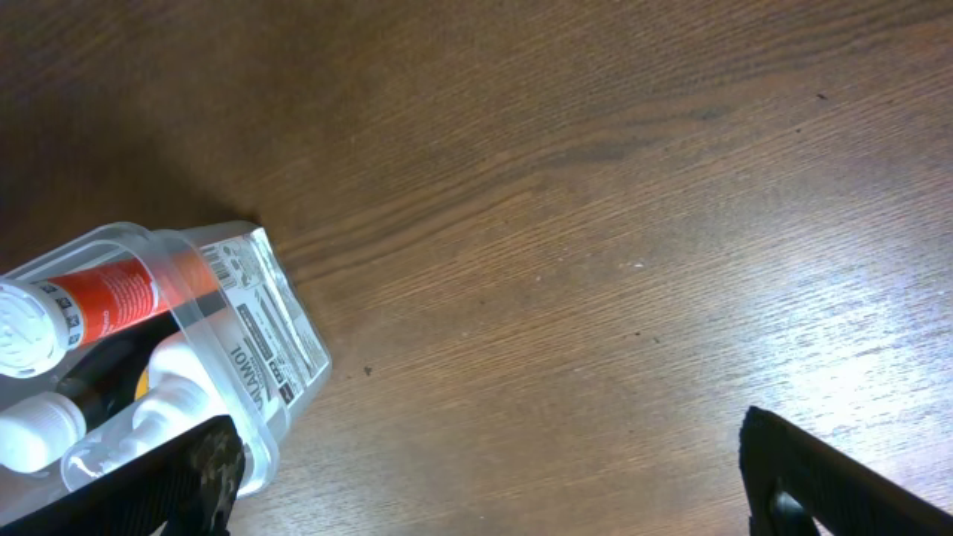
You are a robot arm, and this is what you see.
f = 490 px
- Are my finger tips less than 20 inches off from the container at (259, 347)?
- Yes
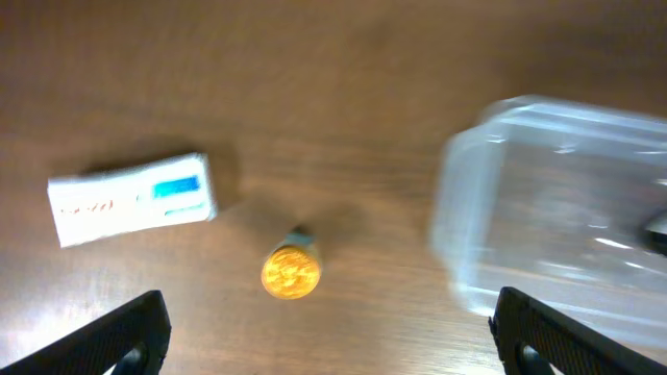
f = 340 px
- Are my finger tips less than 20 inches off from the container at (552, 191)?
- Yes
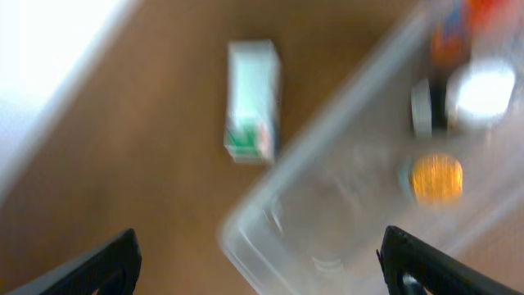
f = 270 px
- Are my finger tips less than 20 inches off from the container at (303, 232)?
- Yes
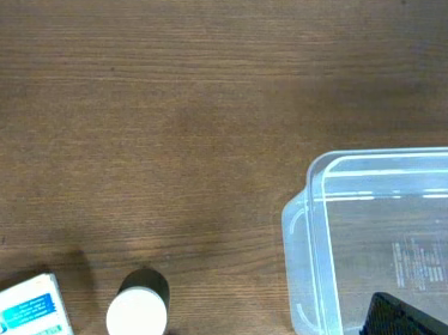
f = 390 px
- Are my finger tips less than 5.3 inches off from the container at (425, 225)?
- No
